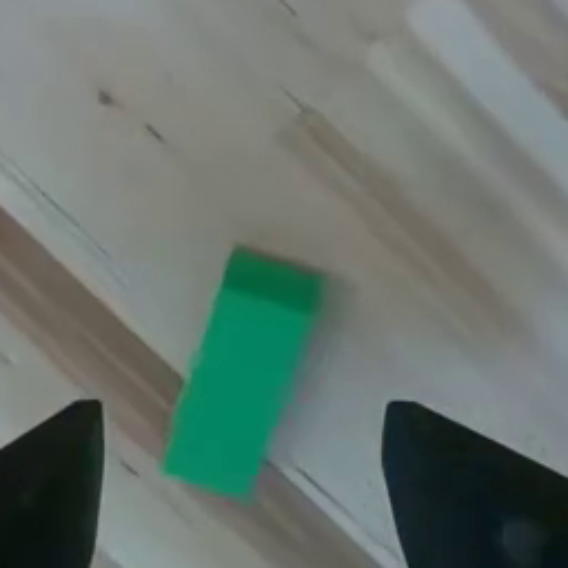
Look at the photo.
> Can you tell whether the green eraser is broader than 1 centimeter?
Yep
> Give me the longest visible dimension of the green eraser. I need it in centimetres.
At full length, the green eraser measures close to 5.2 centimeters.
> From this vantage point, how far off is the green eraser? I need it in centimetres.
In camera coordinates, the green eraser has a depth of 14.4 centimeters.
